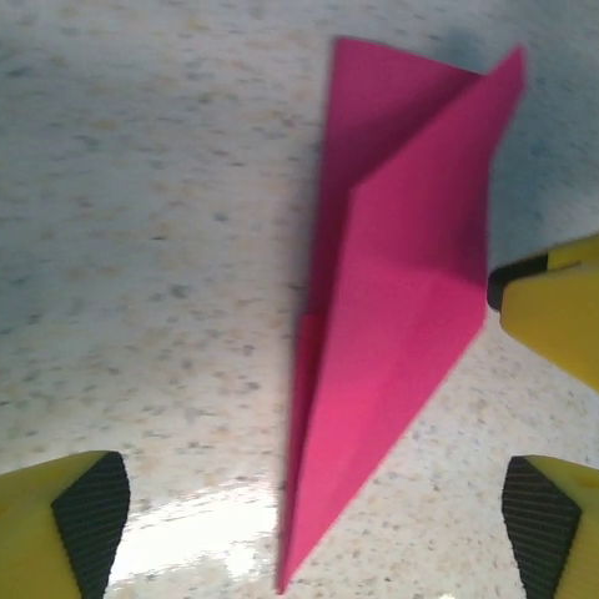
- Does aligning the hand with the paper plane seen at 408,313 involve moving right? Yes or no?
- yes
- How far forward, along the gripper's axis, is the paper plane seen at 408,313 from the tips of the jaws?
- Around 8.3 cm to go.
